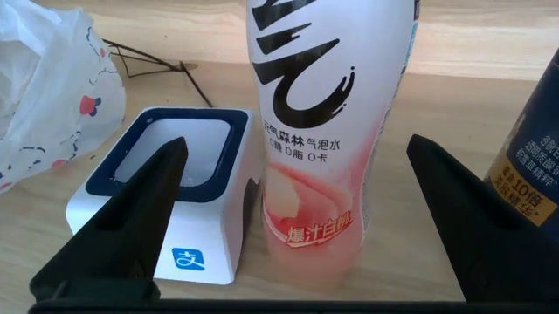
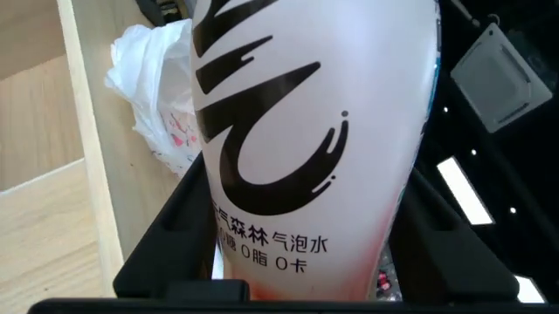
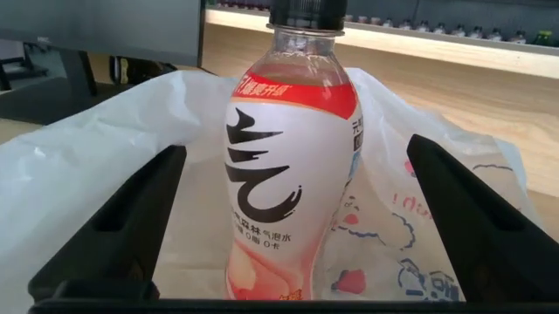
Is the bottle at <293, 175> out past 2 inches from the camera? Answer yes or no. yes
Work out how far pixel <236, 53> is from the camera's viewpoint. 22.1 inches
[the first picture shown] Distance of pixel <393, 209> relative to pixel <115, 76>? 13.5 inches
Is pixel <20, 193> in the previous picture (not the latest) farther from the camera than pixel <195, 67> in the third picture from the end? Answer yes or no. no
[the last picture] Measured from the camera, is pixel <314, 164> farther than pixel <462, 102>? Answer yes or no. no
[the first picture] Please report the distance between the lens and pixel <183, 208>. 5.8 inches
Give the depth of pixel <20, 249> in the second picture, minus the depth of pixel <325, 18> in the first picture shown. 5.7 inches
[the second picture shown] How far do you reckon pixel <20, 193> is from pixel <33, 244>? 2.0 inches
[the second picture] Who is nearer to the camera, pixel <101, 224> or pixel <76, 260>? pixel <76, 260>
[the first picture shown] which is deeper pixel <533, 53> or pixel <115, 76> pixel <533, 53>
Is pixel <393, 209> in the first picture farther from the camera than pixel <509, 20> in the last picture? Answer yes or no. no
